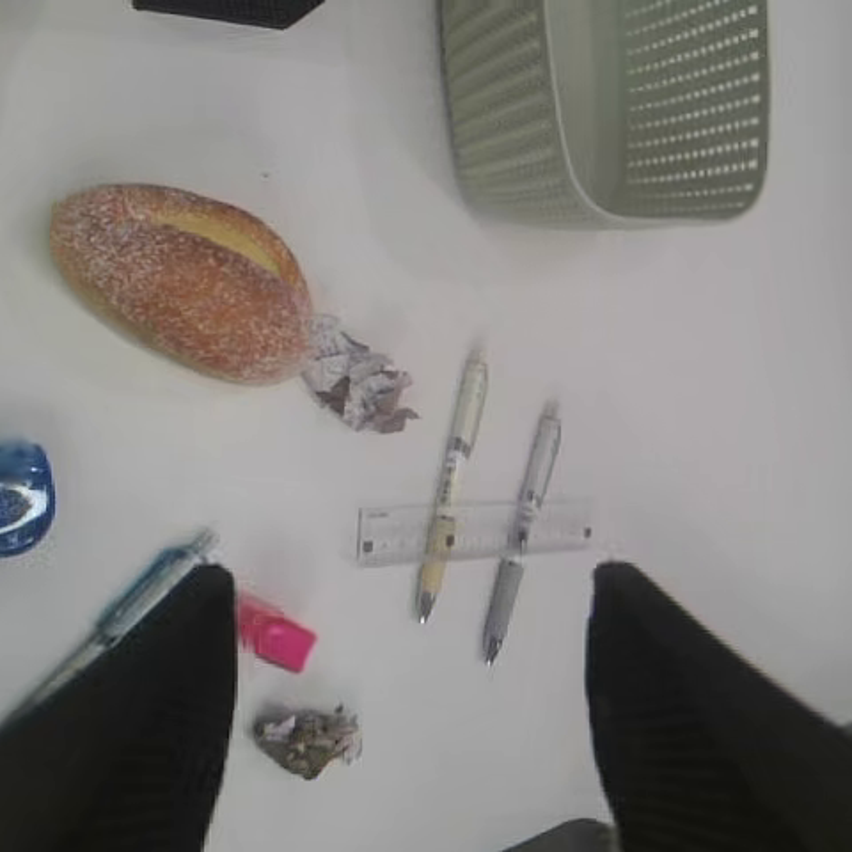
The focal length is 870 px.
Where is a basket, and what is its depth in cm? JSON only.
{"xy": [604, 114], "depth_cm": 50.9}
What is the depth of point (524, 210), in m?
0.425
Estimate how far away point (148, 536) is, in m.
0.372
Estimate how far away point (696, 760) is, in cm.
8.4
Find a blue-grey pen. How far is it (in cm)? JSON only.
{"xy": [545, 448], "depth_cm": 48.5}
